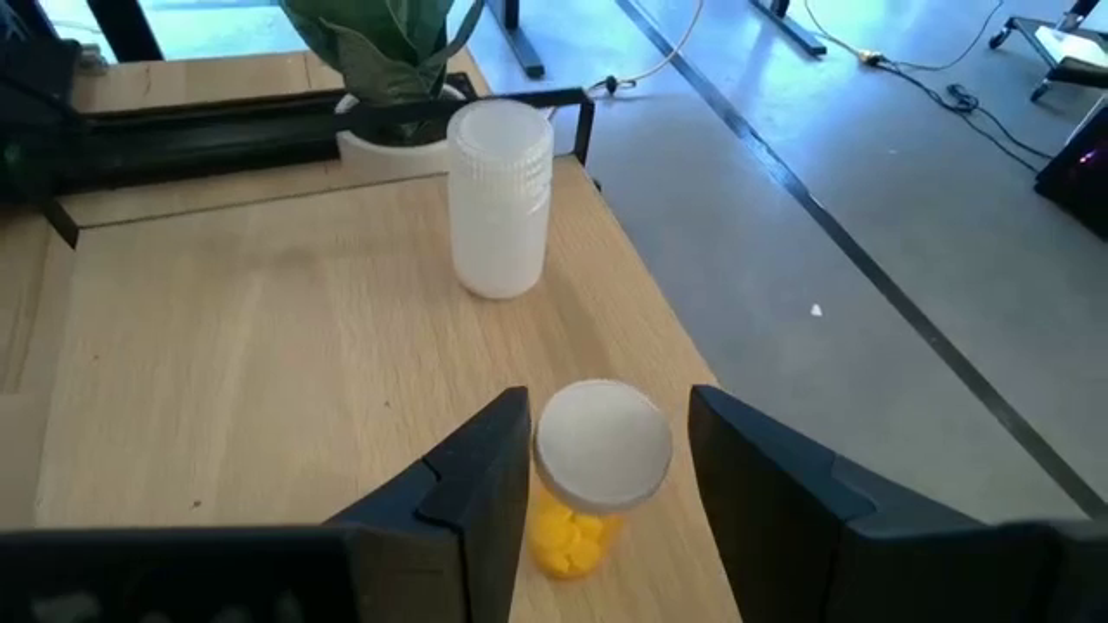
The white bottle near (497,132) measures 32mm across.
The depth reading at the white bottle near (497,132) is 167mm.
